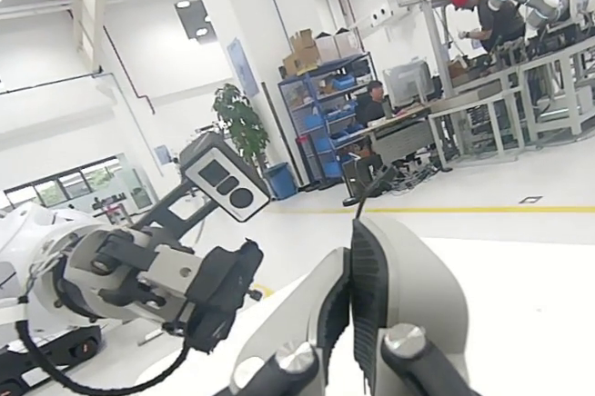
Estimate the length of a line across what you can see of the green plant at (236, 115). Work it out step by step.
Actual size ≈ 113.8 cm
Endpoints: (219, 89), (264, 159)
Apparent size = sqrt((264 - 219)^2 + (159 - 89)^2) = 83 px
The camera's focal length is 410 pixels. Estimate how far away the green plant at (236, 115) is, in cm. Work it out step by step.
Distance = focal length * actual size / apparent size = 410 * 113.8 / 83 = 562.1 cm
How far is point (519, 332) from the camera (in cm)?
47.2
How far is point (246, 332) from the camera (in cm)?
71.5
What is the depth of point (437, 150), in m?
4.404
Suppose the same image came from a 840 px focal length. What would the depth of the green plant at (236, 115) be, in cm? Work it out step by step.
Distance = focal length * actual size / apparent size = 840 * 113.8 / 83 = 1151.7 cm
